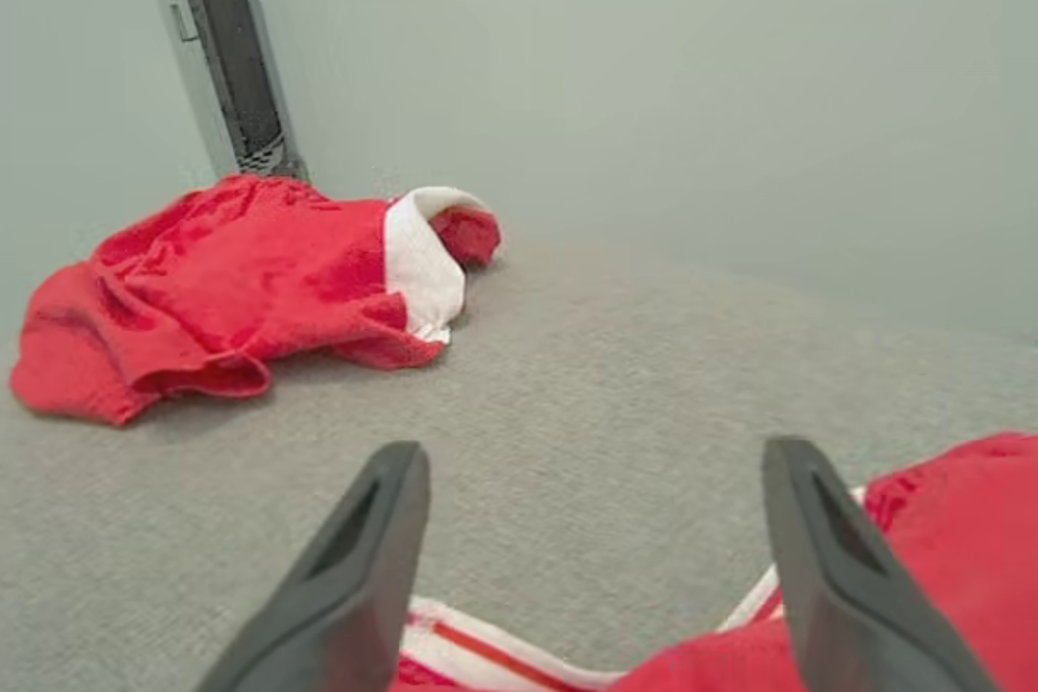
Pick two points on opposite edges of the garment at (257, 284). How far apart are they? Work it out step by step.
True span ≈ 23.9 cm
Edges: (21, 332), (499, 235)
Span in the image = √((499 − 21)² + (332 − 235)²) = 488 px
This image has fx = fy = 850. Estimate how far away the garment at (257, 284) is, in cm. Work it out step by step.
Distance from the camera = focal length × true span / span in the image = 850 × 23.9 / 488 = 41.6 cm
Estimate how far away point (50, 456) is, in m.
0.355
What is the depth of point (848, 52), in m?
0.634
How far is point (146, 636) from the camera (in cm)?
26.6
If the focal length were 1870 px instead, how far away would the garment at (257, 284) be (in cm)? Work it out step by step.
Distance from the camera = focal length × true span / span in the image = 1870 × 23.9 / 488 = 91.6 cm
